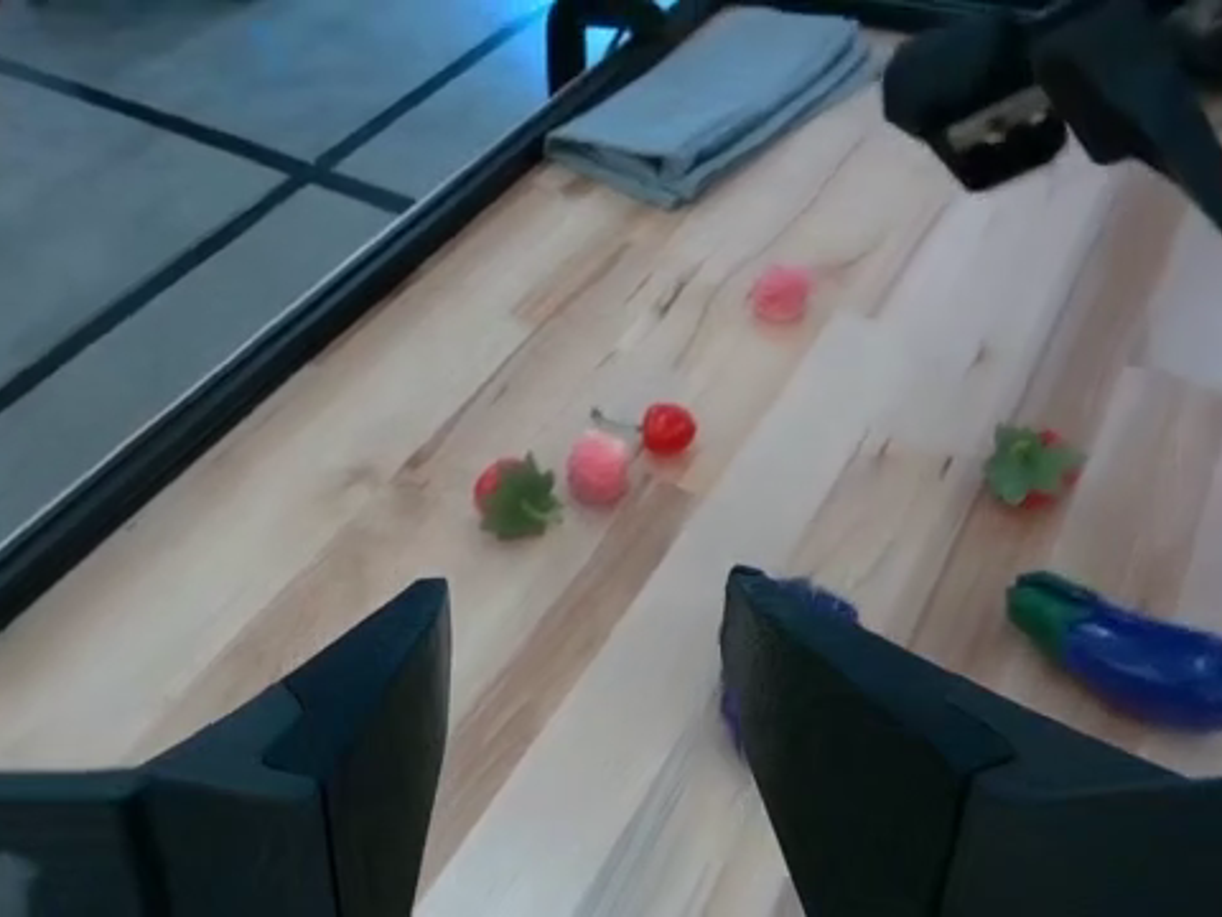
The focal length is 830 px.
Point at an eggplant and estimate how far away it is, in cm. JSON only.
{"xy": [1172, 673], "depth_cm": 27.0}
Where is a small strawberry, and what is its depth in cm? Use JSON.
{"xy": [1032, 469], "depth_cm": 33.0}
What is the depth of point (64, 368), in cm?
181.5
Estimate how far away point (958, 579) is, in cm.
33.0
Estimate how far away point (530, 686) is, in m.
0.322
